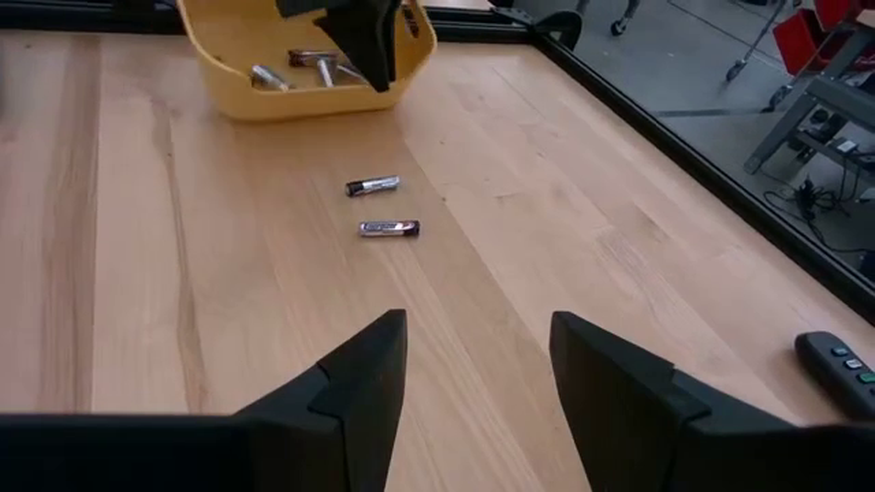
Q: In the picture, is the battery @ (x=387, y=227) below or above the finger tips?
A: The battery @ (x=387, y=227) appears above the finger tips in the picture.
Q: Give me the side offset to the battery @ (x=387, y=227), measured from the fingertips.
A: The horizontal offset in the image from the tool tip to the battery @ (x=387, y=227) is 4.8 cm to the left.
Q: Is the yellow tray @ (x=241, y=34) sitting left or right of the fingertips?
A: Relative to the gripper, the yellow tray @ (x=241, y=34) is on the left.
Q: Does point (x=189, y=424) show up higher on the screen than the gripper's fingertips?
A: No.
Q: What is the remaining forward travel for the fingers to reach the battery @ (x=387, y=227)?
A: The approach depth from the fingertips to the battery @ (x=387, y=227) is about 20.3 cm.
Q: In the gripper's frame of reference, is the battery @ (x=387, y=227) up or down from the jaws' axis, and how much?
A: The gripper's vertical error to the battery @ (x=387, y=227), expressed in its own frame, is 4.0 cm down.
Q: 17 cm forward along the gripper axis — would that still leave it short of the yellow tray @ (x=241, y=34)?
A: yes
